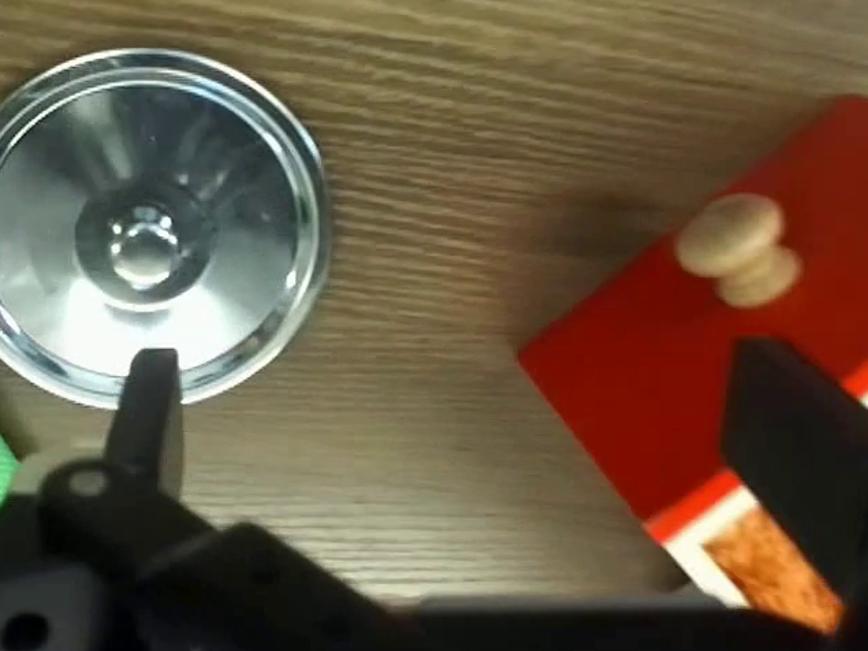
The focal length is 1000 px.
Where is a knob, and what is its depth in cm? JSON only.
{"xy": [734, 255], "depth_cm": 24.3}
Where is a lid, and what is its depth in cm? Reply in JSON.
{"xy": [140, 203], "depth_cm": 26.8}
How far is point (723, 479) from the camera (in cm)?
20.4
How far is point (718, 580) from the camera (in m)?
0.21
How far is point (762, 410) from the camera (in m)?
0.15
